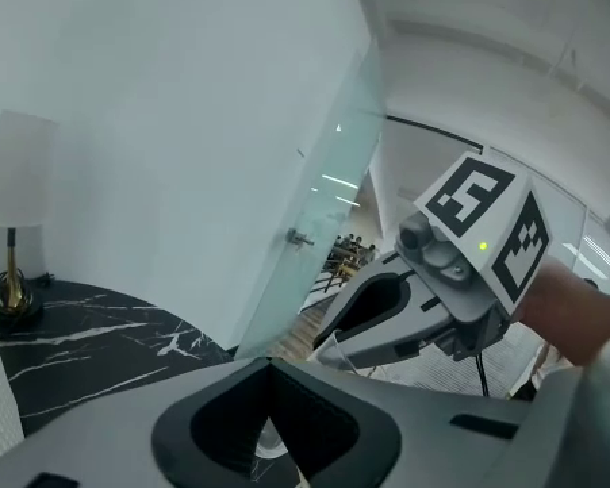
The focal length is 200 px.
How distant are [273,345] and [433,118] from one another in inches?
91.19

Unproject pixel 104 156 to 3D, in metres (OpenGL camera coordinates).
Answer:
(-0.454, 0.219, -0.319)

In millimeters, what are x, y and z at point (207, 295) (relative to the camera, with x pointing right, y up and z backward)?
(-412, -221, -787)

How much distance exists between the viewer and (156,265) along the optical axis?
1.778 ft

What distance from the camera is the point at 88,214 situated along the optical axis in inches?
12.92

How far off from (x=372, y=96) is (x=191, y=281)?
168.2 cm

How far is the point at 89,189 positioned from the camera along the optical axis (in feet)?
1.035

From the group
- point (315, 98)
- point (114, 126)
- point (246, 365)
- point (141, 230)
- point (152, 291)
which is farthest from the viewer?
point (315, 98)

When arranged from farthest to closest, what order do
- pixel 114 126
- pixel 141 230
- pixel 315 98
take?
1. pixel 315 98
2. pixel 141 230
3. pixel 114 126

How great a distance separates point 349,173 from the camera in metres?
1.468

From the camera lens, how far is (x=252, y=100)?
0.618 metres

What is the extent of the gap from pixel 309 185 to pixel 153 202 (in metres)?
0.816

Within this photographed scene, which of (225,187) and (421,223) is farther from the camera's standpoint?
(225,187)

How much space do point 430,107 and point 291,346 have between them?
7.977 feet

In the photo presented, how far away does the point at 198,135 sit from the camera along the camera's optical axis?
20.27 inches

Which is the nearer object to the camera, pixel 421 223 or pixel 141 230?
pixel 421 223

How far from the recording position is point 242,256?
34.96 inches

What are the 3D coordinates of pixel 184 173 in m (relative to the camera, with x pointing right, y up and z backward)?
(-0.351, 0.217, -0.526)

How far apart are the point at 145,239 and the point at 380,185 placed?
330.5 centimetres

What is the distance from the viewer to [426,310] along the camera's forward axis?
0.130 meters

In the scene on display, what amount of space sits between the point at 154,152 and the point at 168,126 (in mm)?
79

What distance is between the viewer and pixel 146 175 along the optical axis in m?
0.430

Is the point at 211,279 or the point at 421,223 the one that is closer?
the point at 421,223
